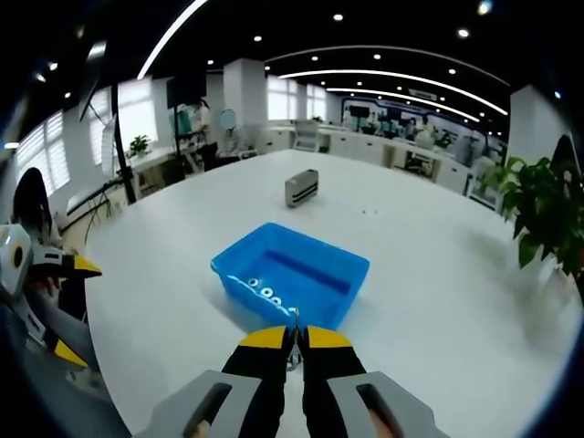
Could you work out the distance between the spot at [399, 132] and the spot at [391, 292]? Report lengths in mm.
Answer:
approx. 5623 millimeters
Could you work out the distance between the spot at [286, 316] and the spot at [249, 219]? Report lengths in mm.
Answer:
approx. 273 millimeters
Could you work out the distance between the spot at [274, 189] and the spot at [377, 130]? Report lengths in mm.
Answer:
approx. 5374 millimeters
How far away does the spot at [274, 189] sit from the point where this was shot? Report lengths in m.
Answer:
approx. 0.559 meters
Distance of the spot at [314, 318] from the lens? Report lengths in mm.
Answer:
approx. 217 millimeters
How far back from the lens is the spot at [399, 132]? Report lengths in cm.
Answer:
approx. 421.2 centimeters
